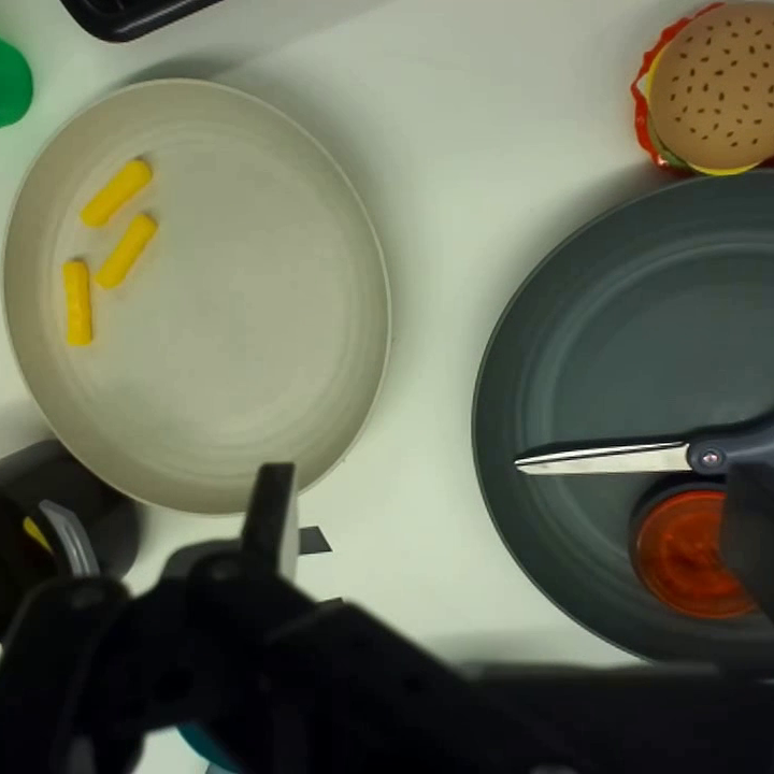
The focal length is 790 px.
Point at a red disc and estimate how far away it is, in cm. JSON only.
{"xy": [688, 559], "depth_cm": 40.1}
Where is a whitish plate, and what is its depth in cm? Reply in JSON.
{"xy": [241, 324], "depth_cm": 47.2}
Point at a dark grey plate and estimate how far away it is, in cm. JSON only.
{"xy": [628, 301], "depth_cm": 39.5}
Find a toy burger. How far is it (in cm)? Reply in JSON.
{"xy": [735, 92], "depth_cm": 31.7}
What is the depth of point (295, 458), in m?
0.47
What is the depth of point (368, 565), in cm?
48.9
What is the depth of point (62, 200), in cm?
47.9
